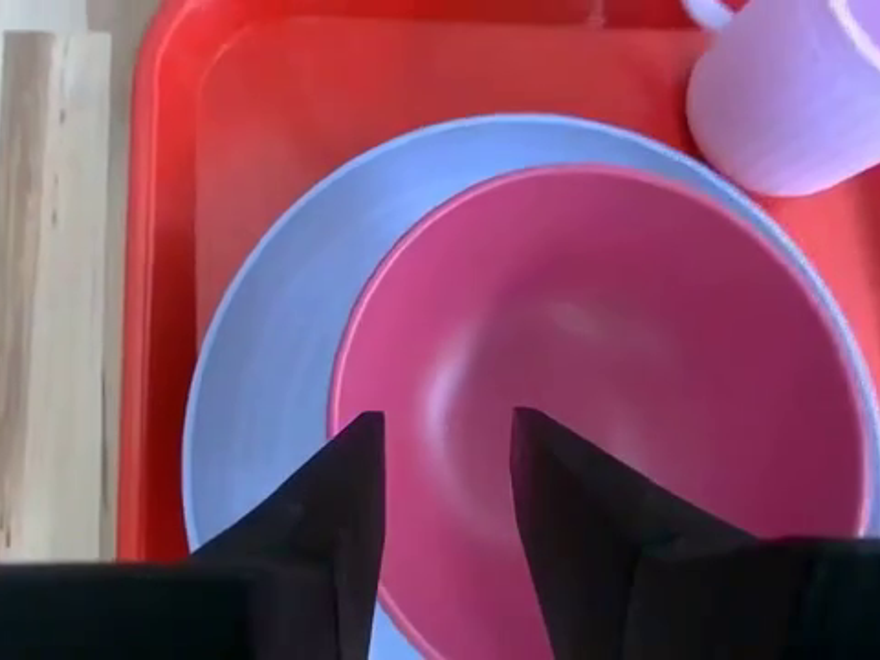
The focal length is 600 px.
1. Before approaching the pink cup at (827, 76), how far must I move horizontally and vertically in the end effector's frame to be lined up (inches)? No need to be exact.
right by 6 in, up by 3 in
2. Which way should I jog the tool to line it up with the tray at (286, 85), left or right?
left
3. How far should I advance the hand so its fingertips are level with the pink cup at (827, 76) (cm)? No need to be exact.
approximately 13 cm
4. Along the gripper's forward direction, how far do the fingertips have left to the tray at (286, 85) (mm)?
approximately 188 mm
